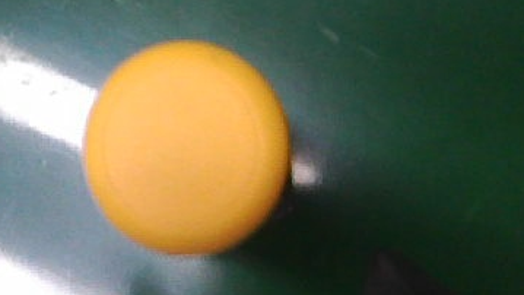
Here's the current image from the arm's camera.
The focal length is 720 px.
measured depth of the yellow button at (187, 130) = 120 mm
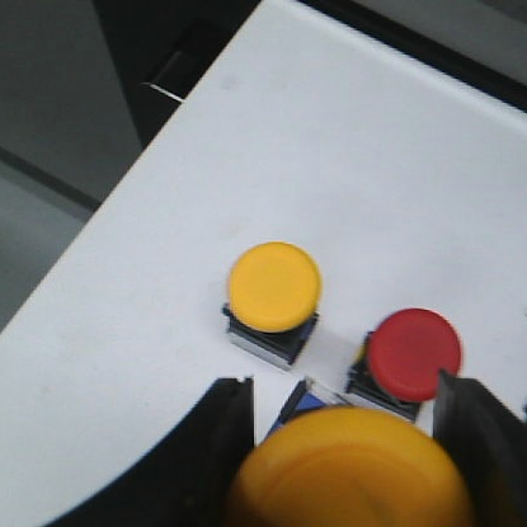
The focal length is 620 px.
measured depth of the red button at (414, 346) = 248 mm
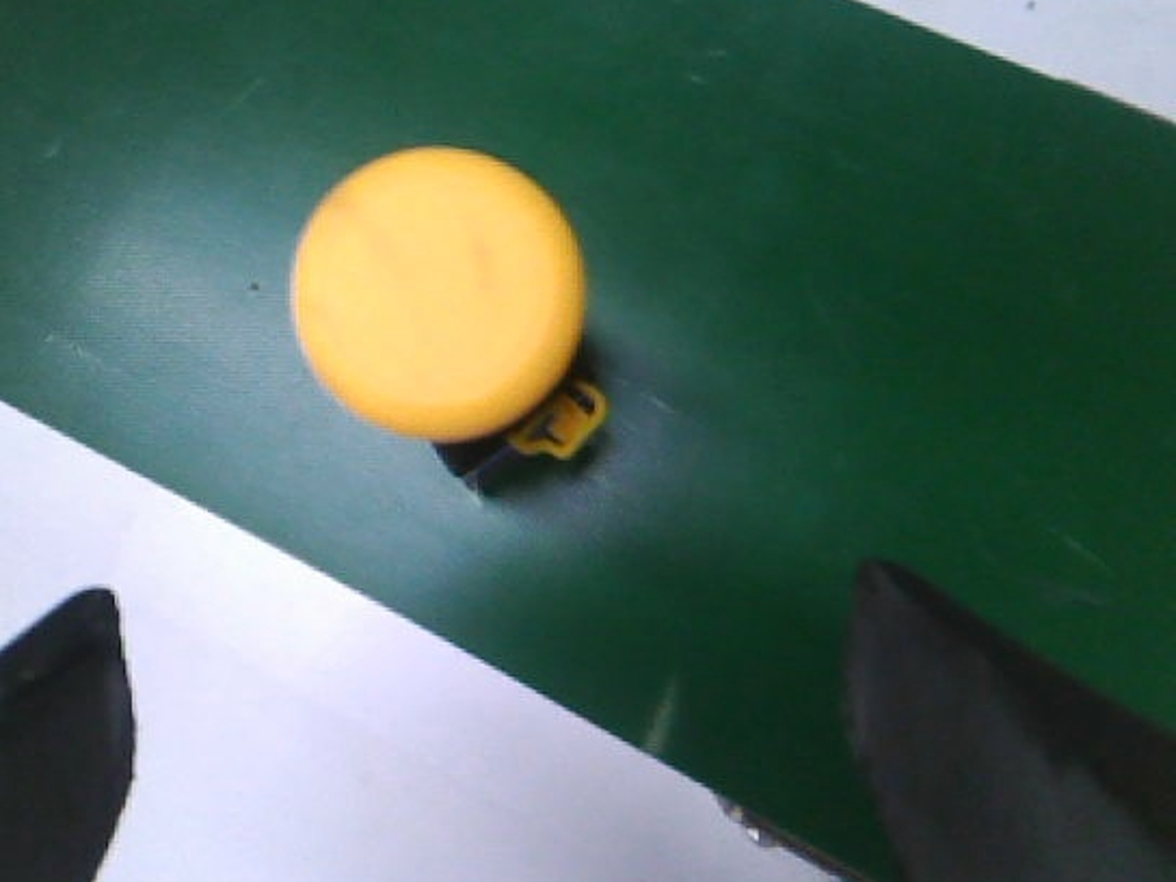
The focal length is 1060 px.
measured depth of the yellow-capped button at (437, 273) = 132 mm
